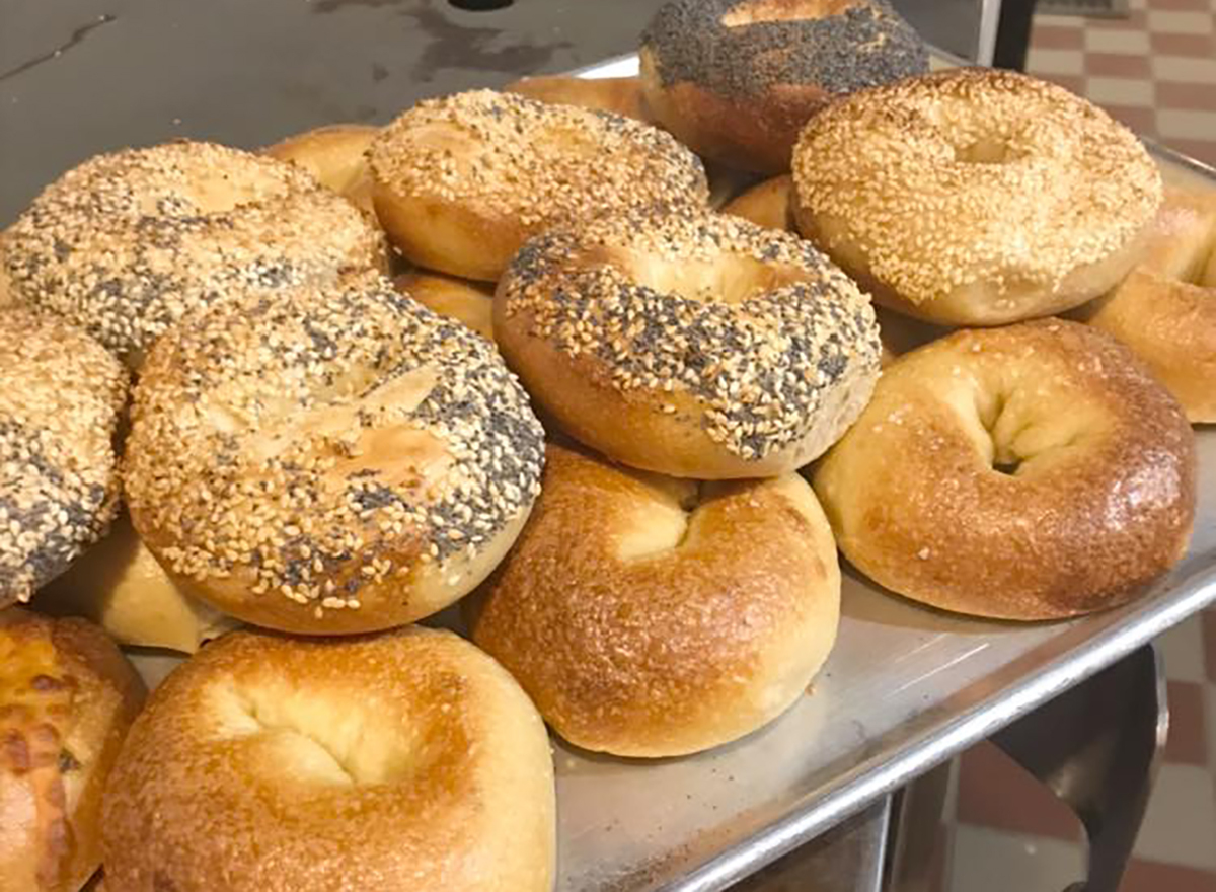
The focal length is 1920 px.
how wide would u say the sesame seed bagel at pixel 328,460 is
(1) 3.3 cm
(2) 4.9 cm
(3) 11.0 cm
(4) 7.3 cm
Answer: (3) 11.0 cm
